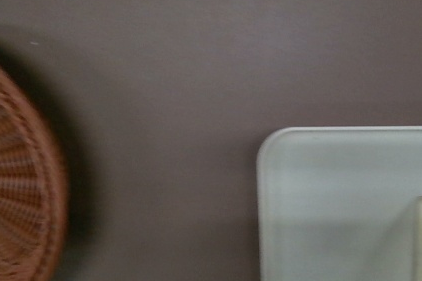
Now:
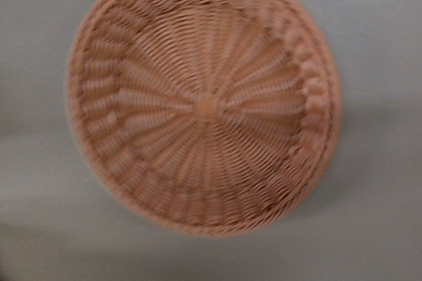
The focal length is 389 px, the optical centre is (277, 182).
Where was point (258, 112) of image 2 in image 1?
out of view
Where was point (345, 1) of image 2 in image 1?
[100, 72]
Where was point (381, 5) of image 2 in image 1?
[142, 81]
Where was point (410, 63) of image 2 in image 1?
[180, 150]
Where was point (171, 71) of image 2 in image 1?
out of view
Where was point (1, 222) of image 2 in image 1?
out of view
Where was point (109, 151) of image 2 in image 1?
out of view
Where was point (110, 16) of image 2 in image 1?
out of view
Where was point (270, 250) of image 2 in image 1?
out of view
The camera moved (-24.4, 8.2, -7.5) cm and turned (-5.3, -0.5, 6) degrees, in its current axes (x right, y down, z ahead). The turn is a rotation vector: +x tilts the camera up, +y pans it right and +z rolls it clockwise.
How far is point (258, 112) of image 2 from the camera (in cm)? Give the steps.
In image 1: out of view, so can't triangulate
Estimated depth: about 45.1 cm
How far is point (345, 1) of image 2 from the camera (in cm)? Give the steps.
In image 1: (100, 72)
Lens distortion: small
Corrected for the turn = (100, 72) rotated by (5.3, 0.5, -6) degrees = (86, 52)
Parallax in x = 86 - 345 = -259 px
Pixels from centre = 86 - 277 = -191 px
Depth = (focal length * move right - pixels from centre * move ahead) / parallax = (389 * (-24.4) - (-191) * (-7.5)) / (-259) = (-9491.6 - 1432.5) / (-259) = -10924.1 / (-259) = 42.2 cm
